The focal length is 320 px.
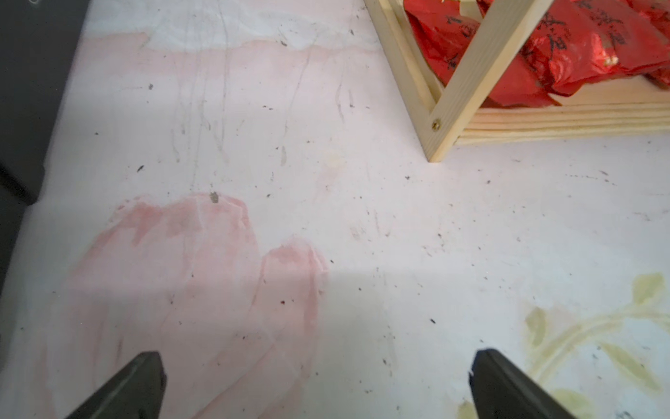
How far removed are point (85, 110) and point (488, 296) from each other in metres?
0.234

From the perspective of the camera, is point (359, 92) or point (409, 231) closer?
point (409, 231)

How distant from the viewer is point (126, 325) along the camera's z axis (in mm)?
131

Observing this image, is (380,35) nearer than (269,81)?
No

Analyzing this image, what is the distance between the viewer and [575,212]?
201 millimetres

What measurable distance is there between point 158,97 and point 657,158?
335mm

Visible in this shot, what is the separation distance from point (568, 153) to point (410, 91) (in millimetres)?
114

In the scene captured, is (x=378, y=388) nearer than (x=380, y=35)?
Yes

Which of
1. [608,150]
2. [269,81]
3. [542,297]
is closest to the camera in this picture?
[542,297]

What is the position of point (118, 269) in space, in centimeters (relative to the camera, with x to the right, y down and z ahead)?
(-9.5, 2.4, 14.0)

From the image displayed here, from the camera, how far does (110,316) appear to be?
131mm

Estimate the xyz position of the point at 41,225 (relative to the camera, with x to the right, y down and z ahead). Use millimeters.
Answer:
(-133, 7, 141)

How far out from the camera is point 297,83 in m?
0.211

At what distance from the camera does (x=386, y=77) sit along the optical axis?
228 millimetres

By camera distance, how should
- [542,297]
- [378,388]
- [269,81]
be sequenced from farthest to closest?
[269,81] → [542,297] → [378,388]

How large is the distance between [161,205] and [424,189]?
0.460 feet

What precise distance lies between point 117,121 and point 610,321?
0.275m

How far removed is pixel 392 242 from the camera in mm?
170

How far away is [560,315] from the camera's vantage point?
0.168 m

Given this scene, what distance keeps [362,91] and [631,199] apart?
0.180m

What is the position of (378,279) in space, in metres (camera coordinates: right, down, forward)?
(0.020, 0.031, 0.160)

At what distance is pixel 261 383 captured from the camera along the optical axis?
0.132m

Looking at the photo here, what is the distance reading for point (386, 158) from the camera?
0.195 meters
